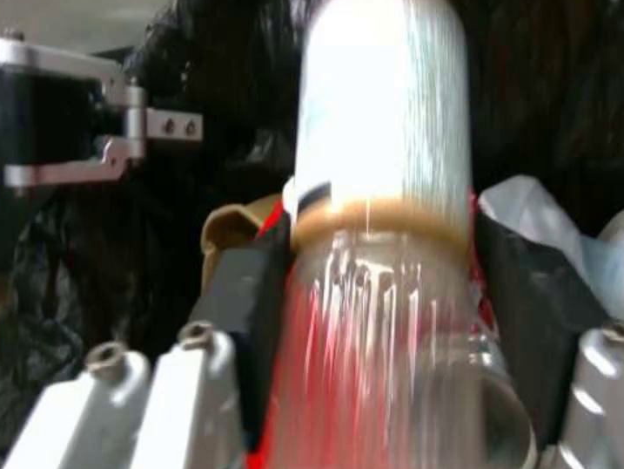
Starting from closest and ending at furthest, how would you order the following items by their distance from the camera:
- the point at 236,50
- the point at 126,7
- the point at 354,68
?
the point at 354,68
the point at 236,50
the point at 126,7

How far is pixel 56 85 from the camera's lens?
17.0 cm

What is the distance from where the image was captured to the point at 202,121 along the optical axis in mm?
230

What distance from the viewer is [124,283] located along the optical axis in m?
0.214

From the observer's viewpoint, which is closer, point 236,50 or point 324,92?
point 324,92

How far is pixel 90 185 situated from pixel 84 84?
34 millimetres

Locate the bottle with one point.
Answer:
(382, 135)

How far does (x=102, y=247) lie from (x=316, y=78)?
13.1cm

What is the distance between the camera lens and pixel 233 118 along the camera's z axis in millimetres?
236

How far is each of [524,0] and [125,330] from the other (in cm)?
20.8

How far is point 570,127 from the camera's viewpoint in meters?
0.173

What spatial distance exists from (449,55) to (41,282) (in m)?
0.176

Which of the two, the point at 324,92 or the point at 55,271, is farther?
the point at 55,271

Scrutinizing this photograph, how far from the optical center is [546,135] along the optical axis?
184 mm

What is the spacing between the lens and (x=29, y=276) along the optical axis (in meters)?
0.189

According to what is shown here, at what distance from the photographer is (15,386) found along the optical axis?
17.7 cm

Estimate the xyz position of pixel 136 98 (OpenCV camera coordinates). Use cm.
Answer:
(-7.8, -4.5, 20.0)

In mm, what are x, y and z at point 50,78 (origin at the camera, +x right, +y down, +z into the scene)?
(-96, -43, 168)
